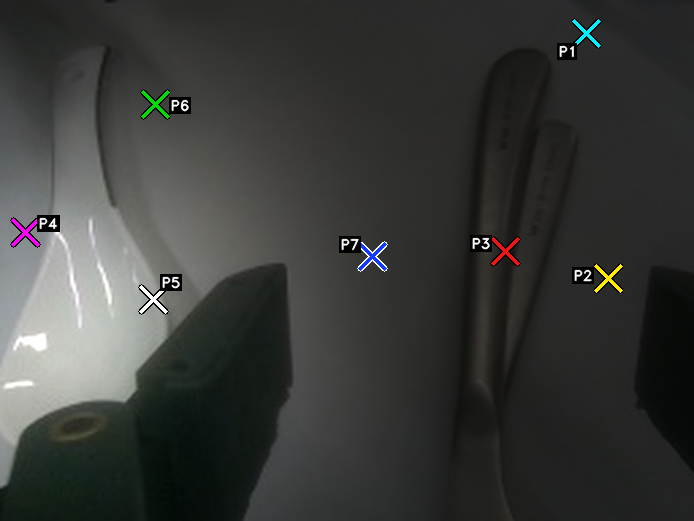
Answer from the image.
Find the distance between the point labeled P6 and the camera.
Approx. 19.6 centimetres
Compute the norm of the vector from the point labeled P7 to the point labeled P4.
Approx. 10.6 centimetres
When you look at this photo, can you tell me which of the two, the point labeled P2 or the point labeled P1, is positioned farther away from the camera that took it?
The point labeled P1
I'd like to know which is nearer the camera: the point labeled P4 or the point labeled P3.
The point labeled P3
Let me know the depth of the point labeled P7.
Approx. 16.4 centimetres
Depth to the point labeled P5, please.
Approx. 16.7 centimetres
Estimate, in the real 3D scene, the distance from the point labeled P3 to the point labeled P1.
Approx. 7.9 centimetres
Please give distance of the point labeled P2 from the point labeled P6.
Approx. 14.8 centimetres
